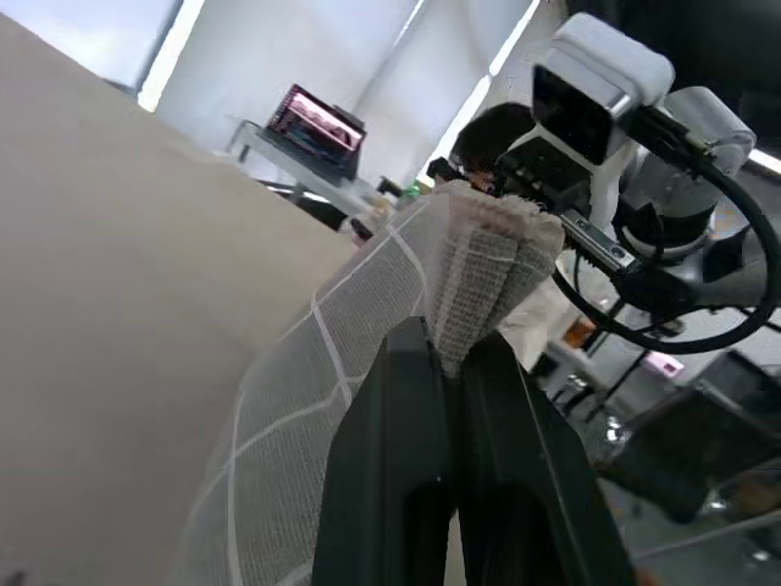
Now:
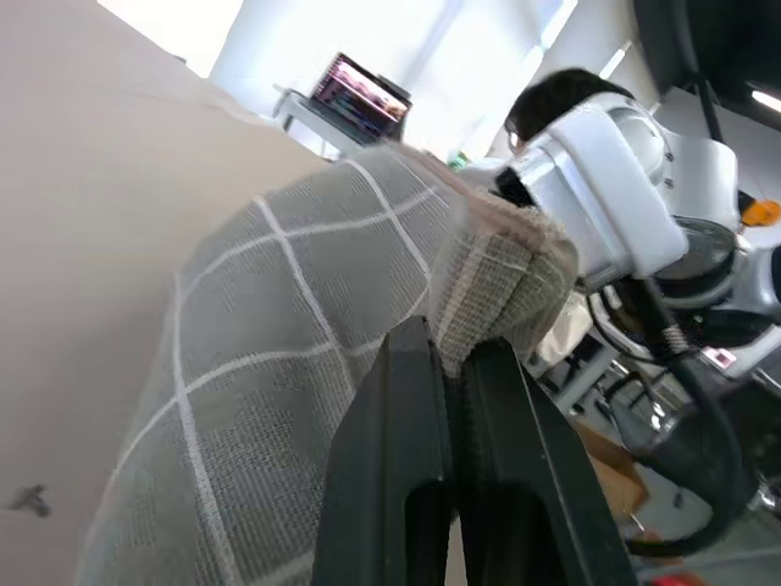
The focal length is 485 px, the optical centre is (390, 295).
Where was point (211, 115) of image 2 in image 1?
[168, 158]
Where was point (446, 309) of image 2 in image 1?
moved
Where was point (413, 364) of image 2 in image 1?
on the gripper
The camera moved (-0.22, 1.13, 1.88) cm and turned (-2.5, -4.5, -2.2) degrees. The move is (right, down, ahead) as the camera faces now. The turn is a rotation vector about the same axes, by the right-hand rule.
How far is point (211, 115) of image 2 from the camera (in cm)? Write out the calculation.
Match in image 1: (168, 158)
Lens distortion: small
Without the rotation = (168, 158) rotated by (2.5, 4.5, 2.2) degrees = (216, 132)
Parallax in y = 132 - 115 = 17 px
Pixels from centre = 132 - 295 = -163 px
Depth = (focal length × move down - pixels from centre × move ahead) / parallax = (485 × 1.13 - (-163) × 1.88) / 17 = (548.05 - (-306.44)) / 17 = 854.49 / 17 = 50.3 cm
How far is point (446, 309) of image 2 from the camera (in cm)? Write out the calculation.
Match in image 1: it moved, so can't triangulate
Depth by eye ≈ 7.4 cm
